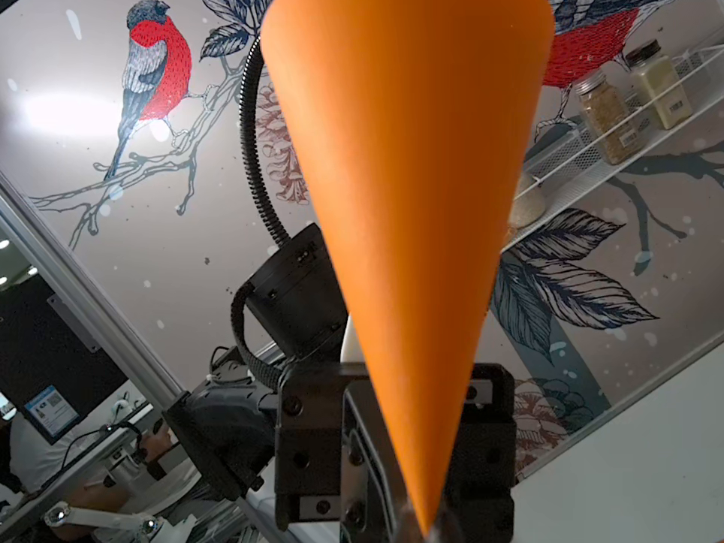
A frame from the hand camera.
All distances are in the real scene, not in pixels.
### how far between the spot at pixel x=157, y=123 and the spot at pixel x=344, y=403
67.2cm

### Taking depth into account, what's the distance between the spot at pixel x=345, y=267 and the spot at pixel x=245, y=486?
50.1cm

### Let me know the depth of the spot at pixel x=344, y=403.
20.3cm

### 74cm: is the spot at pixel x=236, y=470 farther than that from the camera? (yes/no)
no

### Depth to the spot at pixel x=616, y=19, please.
69.2cm

